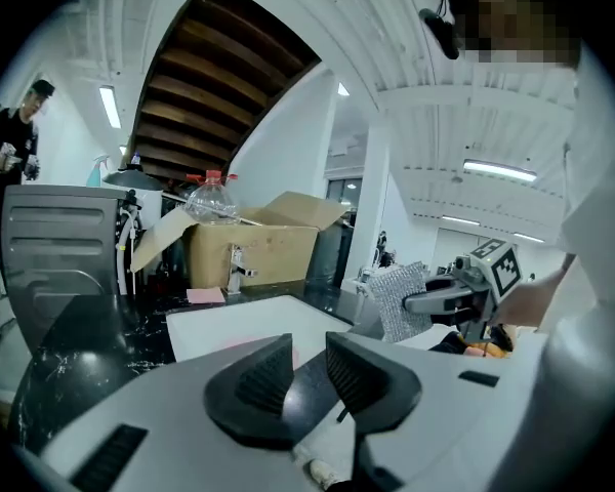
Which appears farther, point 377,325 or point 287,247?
point 287,247

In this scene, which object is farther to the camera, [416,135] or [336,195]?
[336,195]

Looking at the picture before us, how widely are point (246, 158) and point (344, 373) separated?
2.285 metres

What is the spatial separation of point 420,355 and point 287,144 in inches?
64.65

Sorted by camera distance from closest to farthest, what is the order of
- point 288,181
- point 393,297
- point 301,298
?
point 393,297 < point 301,298 < point 288,181

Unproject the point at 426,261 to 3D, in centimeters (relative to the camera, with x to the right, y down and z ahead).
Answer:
(419.9, 51.0, 466.4)

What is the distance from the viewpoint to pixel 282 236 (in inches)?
25.47

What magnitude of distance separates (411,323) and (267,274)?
22.34 inches

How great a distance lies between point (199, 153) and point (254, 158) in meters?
0.749

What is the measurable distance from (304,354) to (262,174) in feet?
5.413

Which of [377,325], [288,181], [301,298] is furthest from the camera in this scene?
[288,181]

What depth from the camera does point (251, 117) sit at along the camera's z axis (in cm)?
145.6

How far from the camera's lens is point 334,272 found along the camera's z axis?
165.0 centimetres

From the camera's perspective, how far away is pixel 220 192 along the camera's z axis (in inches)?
24.10

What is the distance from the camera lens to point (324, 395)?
0.593 ft

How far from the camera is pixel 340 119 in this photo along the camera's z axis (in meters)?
2.102

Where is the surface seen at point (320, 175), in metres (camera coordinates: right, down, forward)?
(0.098, -0.539, 1.136)

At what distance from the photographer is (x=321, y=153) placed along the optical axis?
43.35 inches

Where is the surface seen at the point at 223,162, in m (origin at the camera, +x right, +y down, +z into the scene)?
(-1.131, -1.157, 1.842)

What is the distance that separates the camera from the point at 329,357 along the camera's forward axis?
0.099 meters

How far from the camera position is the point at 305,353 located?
288 mm

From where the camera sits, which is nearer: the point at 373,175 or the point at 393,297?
the point at 393,297

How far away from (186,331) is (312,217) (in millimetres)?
792
